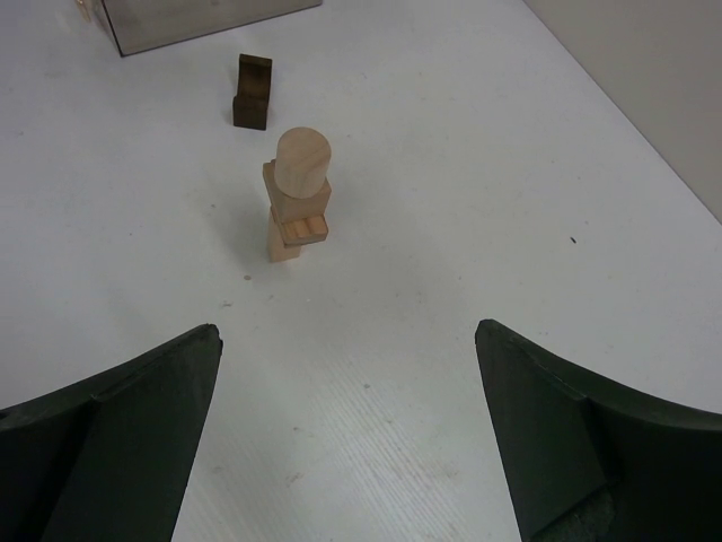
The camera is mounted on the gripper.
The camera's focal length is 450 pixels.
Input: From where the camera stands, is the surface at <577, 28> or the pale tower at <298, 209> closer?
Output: I'd say the pale tower at <298, 209>.
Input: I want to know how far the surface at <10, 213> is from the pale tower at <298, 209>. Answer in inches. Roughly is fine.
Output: Straight line: 9 inches.
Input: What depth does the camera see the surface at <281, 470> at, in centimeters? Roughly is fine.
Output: It's about 32 centimeters away.
